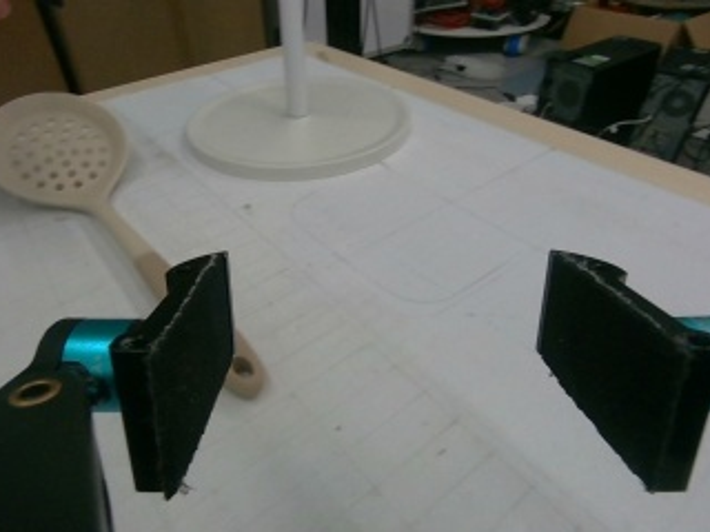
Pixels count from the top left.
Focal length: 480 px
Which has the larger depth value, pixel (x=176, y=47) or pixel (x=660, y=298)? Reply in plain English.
Of pixel (x=176, y=47) and pixel (x=660, y=298), the more remote from the camera is pixel (x=176, y=47).

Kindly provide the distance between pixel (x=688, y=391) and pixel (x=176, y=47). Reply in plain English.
The straight-line distance between pixel (x=688, y=391) and pixel (x=176, y=47) is 74.7 inches.

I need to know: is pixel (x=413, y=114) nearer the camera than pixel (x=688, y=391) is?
No

